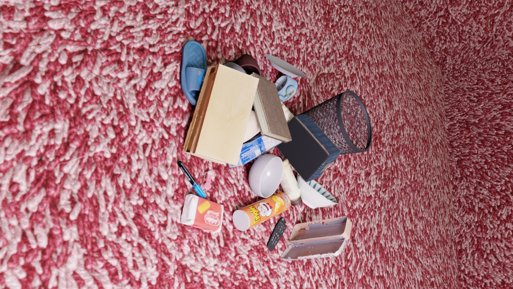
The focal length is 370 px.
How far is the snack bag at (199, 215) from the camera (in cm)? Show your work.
Opposite edges: (182, 208), (222, 220)
Physical span across the view ~ 11.0 cm
Span in the image = sqrt((222 - 182)**2 + (220 - 208)**2) = 42 px
Distance from the camera = focal length * physical span / span in the image = 370 * 11.0 / 42 = 96.9 cm
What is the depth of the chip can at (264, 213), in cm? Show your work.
Opposite edges: (233, 224), (289, 198)
Physical span across the view ~ 18.7 cm
Span in the image = sqrt((289 - 233)**2 + (224 - 198)**2) = 62 px
Distance from the camera = focal length * physical span / span in the image = 370 * 18.7 / 62 = 111.6 cm
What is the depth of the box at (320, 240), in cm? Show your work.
Opposite edges: (281, 257), (351, 222)
Physical span across the view ~ 24.6 cm
Span in the image = sqrt((351 - 281)**2 + (257 - 222)**2) = 78 px
Distance from the camera = focal length * physical span / span in the image = 370 * 24.6 / 78 = 116.7 cm
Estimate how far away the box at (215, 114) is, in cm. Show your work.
Opposite edges: (235, 70), (208, 160)
Physical span across the view ~ 25.6 cm
Span in the image = sqrt((235 - 208)**2 + (160 - 70)**2) = 94 px
Distance from the camera = focal length * physical span / span in the image = 370 * 25.6 / 94 = 100.8 cm
